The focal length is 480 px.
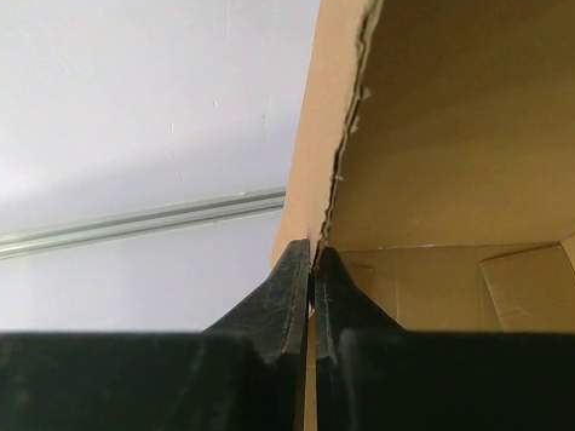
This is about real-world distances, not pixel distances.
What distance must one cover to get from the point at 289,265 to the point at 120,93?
1.596 feet

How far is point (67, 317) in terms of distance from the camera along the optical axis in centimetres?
72.2

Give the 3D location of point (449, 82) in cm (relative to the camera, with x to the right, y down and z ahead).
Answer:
(5.4, -4.4, 15.3)

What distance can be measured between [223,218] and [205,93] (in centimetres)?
27.4

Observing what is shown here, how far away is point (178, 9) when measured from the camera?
0.463 meters

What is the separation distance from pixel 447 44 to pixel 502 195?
11.6cm

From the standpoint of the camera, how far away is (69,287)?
742mm

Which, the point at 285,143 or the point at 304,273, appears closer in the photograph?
the point at 304,273

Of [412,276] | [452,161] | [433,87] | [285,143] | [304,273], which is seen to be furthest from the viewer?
[285,143]

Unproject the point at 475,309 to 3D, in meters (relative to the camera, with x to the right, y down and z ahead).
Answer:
(0.110, 0.055, 0.271)

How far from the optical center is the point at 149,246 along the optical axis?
0.779 m

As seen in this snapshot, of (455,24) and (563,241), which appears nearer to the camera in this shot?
(455,24)

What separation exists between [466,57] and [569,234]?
18.4cm

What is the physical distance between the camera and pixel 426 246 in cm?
27.6

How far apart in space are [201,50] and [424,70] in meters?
0.414

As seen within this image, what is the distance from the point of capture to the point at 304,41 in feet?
1.753

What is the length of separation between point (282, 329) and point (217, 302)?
67.9 centimetres

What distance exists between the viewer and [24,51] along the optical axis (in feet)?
1.544

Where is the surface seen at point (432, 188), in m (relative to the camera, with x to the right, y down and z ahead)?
(0.068, -0.013, 0.217)

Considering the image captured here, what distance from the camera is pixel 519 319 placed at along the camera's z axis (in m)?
0.270

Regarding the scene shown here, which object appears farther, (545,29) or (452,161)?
(452,161)

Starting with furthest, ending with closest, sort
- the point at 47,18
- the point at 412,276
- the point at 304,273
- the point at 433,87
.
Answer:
the point at 47,18 > the point at 412,276 > the point at 433,87 > the point at 304,273

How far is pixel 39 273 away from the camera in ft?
2.460
